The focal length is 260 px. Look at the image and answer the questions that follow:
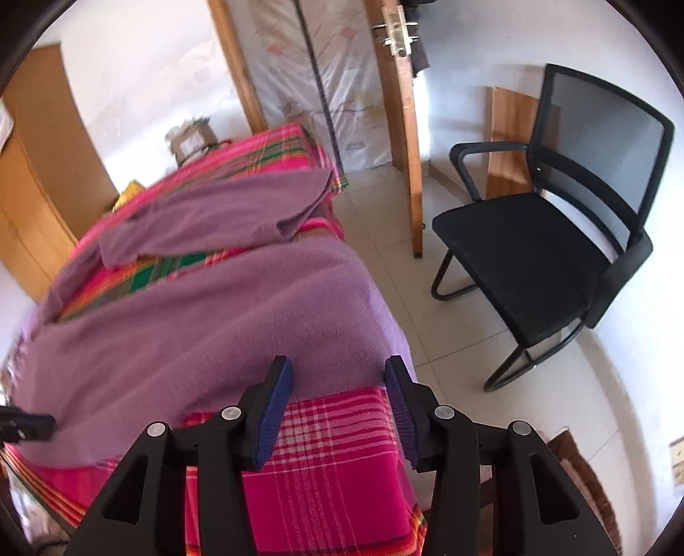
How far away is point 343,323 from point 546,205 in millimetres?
856

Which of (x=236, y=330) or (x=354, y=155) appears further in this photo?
(x=354, y=155)

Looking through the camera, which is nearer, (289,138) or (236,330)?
(236,330)

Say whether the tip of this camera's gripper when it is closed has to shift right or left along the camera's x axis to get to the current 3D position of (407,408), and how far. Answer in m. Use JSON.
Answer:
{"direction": "right", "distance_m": 0.021}

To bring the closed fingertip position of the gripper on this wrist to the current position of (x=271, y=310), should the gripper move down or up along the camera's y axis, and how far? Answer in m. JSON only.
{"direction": "up", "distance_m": 0.028}

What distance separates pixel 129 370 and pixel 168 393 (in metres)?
0.06

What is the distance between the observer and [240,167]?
36.8 cm

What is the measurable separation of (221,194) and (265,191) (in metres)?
0.06

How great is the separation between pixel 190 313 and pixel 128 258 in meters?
0.20

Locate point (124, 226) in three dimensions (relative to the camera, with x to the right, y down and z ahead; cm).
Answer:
(-30.3, -9.4, 26.5)

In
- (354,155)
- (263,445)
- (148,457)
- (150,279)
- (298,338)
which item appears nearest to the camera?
(148,457)

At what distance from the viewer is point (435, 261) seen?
1.09 metres

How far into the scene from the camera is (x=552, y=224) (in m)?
0.56

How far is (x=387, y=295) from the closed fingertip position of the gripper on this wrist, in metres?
0.93

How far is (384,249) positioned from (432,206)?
0.43 m

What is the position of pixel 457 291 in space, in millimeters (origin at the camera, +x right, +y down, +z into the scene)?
(435, -8, 932)

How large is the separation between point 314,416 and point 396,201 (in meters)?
1.49

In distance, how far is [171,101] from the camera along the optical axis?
2.901 ft

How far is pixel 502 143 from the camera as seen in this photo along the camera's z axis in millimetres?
569

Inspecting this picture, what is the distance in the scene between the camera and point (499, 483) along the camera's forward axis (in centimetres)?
5.4

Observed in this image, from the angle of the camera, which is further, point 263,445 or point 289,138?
point 289,138

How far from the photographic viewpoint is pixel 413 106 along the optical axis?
631 mm

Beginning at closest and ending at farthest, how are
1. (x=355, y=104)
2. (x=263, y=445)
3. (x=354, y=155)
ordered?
(x=263, y=445)
(x=355, y=104)
(x=354, y=155)

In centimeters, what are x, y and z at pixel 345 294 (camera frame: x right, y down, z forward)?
(0.2, 0.0, 13.9)

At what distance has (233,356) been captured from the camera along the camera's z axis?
0.13 m

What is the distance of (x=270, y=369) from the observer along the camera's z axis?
4.12 inches

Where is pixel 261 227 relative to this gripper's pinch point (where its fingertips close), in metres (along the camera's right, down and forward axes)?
(-0.068, -0.091, 0.078)
